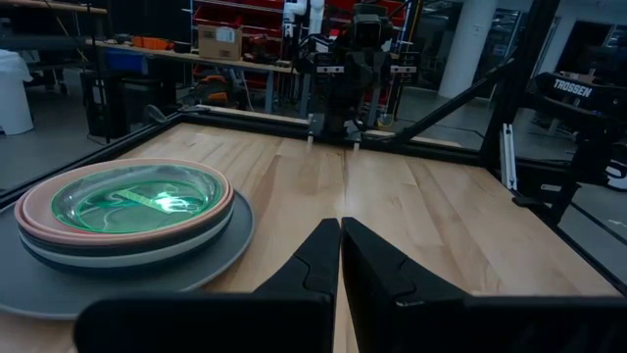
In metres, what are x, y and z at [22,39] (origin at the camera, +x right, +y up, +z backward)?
(-2.721, 1.297, -2.916)

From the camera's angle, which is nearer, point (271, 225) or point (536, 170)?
point (271, 225)

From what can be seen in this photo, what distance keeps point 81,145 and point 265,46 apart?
191.7 cm

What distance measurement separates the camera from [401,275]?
66mm

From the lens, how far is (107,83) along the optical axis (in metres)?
2.861

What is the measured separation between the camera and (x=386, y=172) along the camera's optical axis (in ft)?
2.173

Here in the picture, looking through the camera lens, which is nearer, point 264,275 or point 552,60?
point 264,275

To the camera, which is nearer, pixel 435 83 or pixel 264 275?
pixel 264 275

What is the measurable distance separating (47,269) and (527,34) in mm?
870

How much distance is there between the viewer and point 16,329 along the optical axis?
0.812ft

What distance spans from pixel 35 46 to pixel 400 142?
3.842 metres

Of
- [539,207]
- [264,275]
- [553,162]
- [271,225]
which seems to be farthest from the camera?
[553,162]

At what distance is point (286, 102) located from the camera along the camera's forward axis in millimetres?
3475

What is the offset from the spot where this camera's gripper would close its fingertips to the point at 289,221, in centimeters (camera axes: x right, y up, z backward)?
(-4.7, -3.9, -33.4)

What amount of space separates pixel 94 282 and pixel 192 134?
0.482 metres

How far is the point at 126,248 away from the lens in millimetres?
269

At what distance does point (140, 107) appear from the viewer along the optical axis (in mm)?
2963

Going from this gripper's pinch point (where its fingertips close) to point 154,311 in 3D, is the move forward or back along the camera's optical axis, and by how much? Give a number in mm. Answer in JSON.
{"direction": "back", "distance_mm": 76}

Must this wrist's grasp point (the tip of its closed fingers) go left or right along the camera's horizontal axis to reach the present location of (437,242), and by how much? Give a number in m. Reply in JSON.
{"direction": "right", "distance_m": 0.161}

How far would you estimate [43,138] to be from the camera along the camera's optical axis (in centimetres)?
284.9

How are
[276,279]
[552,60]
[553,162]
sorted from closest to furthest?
[276,279] → [553,162] → [552,60]

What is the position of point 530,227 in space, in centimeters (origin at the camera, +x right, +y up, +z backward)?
(35.8, -8.0, -52.4)

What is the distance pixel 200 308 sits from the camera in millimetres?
34

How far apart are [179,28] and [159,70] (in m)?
0.645

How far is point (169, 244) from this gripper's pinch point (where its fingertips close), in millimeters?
234

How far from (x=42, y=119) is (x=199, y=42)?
76.80 inches

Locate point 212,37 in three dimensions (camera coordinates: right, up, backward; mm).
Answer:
(-919, 1259, -2798)
